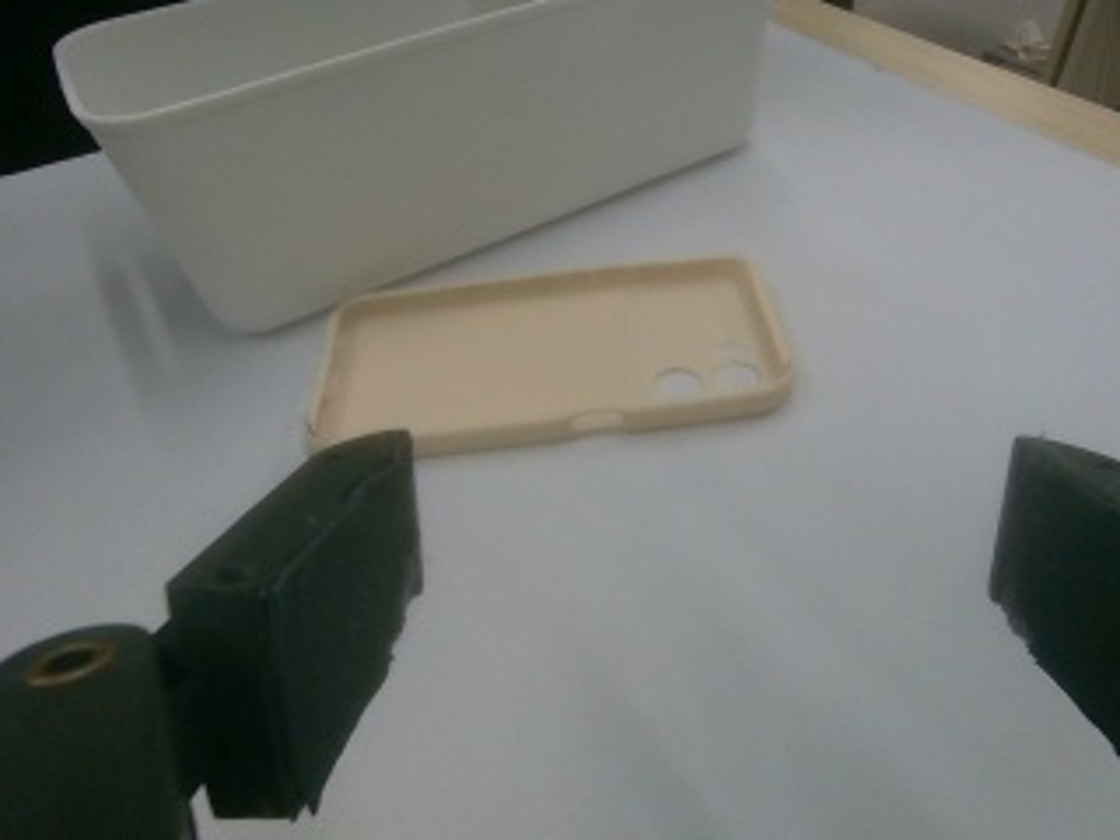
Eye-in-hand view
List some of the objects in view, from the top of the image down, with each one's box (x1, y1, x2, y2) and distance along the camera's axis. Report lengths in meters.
1. white plastic bin: [56, 0, 770, 332]; 0.261 m
2. beige phone case: [308, 259, 791, 455]; 0.286 m

